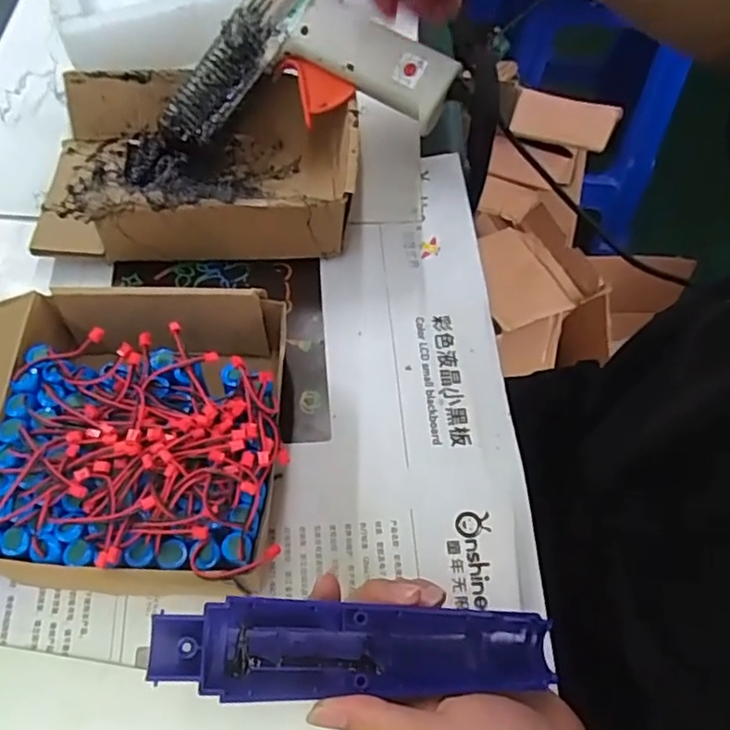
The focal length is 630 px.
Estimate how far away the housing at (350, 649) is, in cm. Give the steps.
Opposite edges: (148, 652), (544, 652)
True size ≈ 16.9 cm
Apparent size = 544 - 148 = 396 px
Depth = focal length * true size / apparent size = 630 * 16.9 / 396 = 26.9 cm
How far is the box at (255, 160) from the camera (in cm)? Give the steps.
Opposite edges: (56, 166), (358, 166)
True size ≈ 21.4 cm
Apparent size = 358 - 56 = 302 px
Depth = focal length * true size / apparent size = 630 * 21.4 / 302 = 44.6 cm
